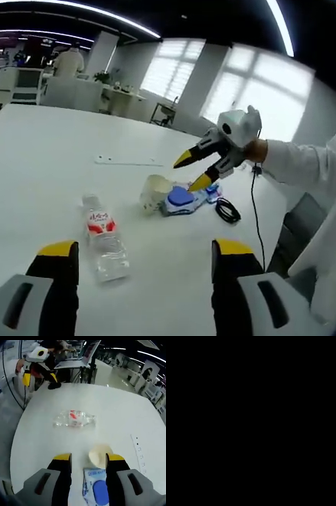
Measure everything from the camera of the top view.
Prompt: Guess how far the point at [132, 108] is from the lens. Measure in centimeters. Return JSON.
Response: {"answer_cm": 334.1}

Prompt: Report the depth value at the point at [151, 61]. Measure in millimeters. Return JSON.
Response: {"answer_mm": 4070}

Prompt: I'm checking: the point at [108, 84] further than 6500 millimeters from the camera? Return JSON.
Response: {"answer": false}

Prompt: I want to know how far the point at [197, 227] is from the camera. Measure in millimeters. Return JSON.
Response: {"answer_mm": 429}

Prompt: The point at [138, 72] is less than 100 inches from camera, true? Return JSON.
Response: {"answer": false}

